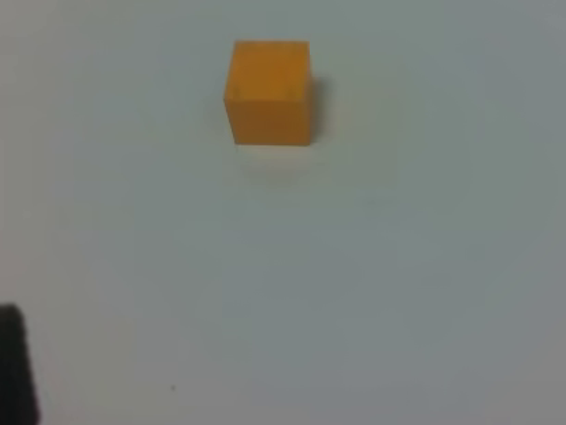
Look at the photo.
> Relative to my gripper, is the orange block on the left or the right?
The side of the gripper that the orange block is on is the left.
